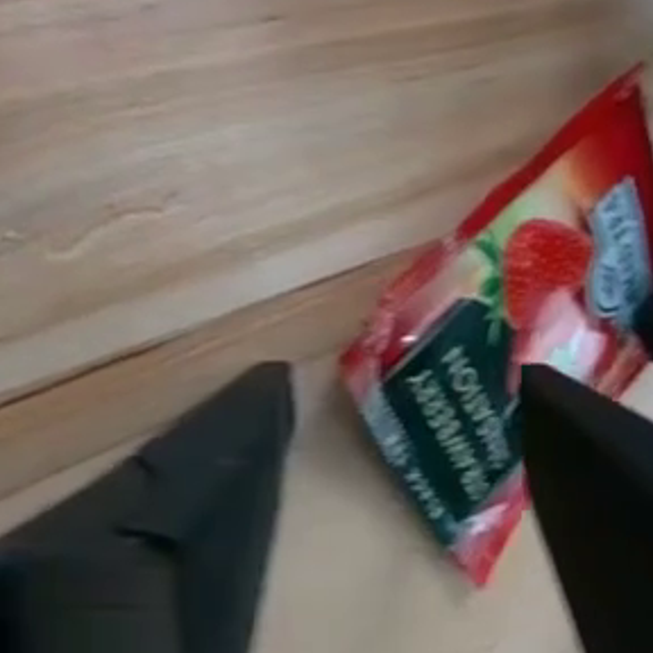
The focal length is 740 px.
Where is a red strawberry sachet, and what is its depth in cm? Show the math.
Position in the image: (518, 295)
Edge pixels: (403, 481), (649, 145)
Size in the image = √((649 - 403)² + (481 - 145)²) = 416 px
Real size ≈ 7.4 cm
Depth = focal length · real size / size in the image = 740 · 7.4 / 416 = 13.2 cm
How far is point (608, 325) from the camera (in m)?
0.136
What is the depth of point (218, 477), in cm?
6.9
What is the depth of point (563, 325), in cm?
12.8
